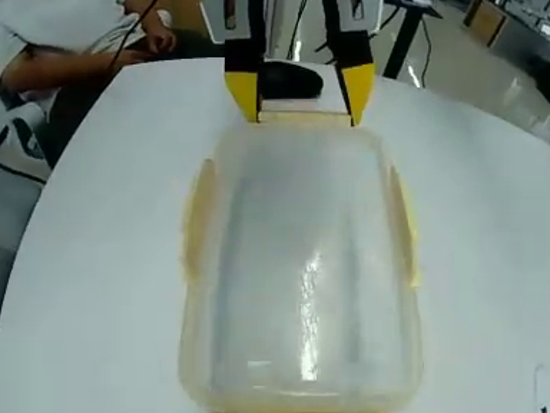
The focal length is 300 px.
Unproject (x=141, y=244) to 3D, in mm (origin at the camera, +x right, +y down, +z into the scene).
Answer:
(-121, 30, 253)

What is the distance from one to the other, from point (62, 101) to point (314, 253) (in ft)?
2.544

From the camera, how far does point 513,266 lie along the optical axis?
26.9 centimetres

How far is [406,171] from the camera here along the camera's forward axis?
32.7 centimetres

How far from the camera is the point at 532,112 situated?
2.179 m

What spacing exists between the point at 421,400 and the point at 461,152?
331mm

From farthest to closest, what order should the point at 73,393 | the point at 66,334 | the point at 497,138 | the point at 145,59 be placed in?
the point at 145,59 → the point at 497,138 → the point at 66,334 → the point at 73,393

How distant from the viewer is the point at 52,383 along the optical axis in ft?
0.568

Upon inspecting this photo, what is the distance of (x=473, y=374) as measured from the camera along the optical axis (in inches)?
7.83

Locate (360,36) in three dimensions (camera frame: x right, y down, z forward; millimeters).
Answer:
(48, -106, 158)

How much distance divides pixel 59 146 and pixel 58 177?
1.659 feet

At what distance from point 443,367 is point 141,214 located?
311mm

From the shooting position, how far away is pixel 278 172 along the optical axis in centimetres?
22.5

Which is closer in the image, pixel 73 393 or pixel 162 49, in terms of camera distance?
pixel 73 393

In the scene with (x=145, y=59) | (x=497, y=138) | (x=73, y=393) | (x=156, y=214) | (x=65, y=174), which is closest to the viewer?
(x=73, y=393)

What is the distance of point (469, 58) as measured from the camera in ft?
8.307

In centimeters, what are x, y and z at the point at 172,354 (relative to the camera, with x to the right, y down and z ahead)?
(-8.1, 10.9, 20.1)

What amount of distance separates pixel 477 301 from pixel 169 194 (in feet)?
1.065

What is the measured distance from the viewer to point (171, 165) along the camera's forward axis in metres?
0.307

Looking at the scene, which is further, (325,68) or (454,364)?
(325,68)

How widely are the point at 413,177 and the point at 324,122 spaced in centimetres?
18.0

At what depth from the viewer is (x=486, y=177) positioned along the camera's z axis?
0.345 m

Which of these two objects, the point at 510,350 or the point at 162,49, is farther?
the point at 162,49
